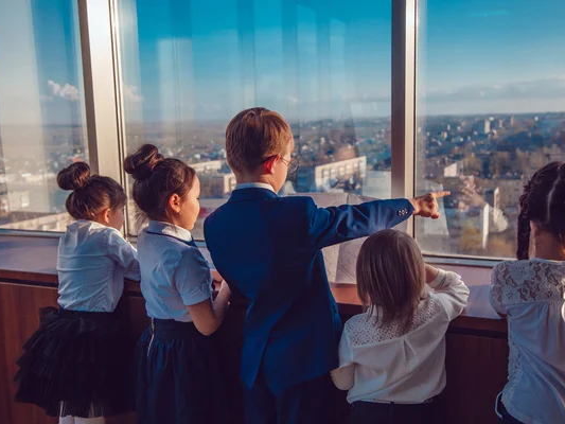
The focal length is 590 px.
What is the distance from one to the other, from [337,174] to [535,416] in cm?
111

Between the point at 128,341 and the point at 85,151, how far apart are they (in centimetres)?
110

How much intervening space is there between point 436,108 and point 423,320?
872mm

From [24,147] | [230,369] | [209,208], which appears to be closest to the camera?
[230,369]

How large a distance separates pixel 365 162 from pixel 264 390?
3.09 feet

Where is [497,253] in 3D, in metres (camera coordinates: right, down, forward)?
(0.73, 0.14, 1.98)

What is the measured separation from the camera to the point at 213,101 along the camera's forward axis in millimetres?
2466

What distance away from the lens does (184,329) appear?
172 centimetres

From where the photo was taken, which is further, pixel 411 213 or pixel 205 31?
pixel 205 31

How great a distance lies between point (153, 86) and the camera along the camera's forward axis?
2.61 metres

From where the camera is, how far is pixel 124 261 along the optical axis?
195cm

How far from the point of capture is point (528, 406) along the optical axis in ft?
4.38

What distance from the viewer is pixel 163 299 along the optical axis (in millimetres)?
1684

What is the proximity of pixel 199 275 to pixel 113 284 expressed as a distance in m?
0.48

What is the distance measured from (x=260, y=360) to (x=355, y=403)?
0.26 metres

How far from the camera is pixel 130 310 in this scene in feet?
6.70

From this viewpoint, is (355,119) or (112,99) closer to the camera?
(355,119)

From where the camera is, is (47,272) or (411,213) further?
(47,272)

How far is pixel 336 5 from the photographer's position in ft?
6.96

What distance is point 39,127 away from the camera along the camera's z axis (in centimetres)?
286

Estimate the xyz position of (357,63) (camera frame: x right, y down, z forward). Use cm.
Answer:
(27, -53, 210)

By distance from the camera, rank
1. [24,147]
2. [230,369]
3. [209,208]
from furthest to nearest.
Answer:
1. [24,147]
2. [209,208]
3. [230,369]

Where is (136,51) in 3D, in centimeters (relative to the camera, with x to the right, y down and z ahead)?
(-65, -72, 263)
